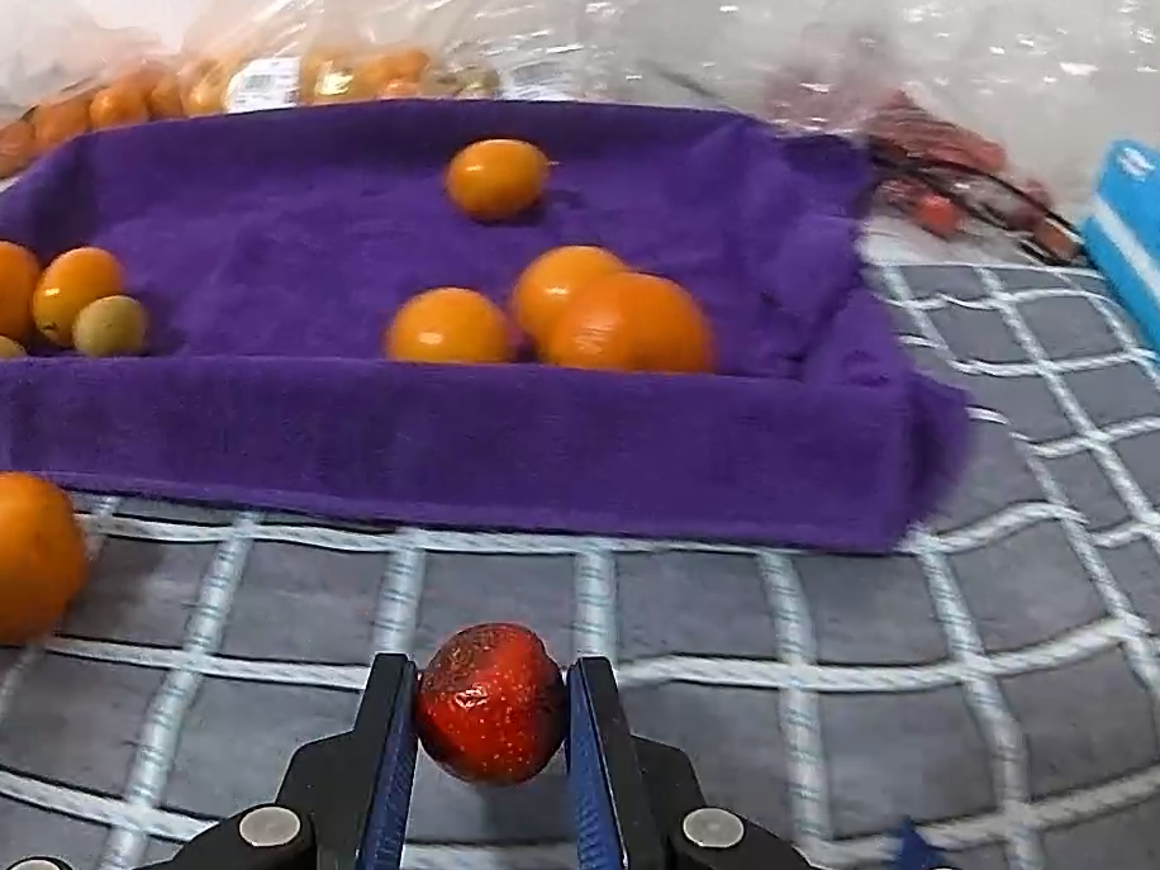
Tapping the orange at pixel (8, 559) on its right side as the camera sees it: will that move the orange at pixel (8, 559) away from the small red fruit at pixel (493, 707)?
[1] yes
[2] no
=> 1
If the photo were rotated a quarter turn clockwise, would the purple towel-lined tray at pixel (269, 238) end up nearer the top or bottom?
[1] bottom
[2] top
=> 2
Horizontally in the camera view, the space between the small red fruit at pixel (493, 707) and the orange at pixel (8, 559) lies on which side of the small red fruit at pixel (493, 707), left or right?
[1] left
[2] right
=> 1
